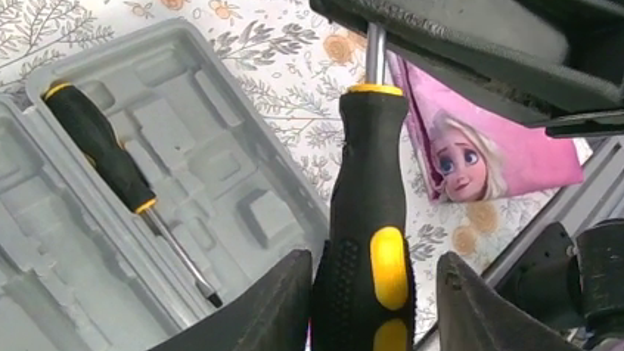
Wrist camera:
### With columns numbered from the right edge, is the column shift that would bring the case at (x=39, y=279) to the centre positive or negative?
negative

### Suppose the image is cut down the middle and the two halves trade places. Would the part of the case at (x=39, y=279) then sit in the right-hand half?
yes

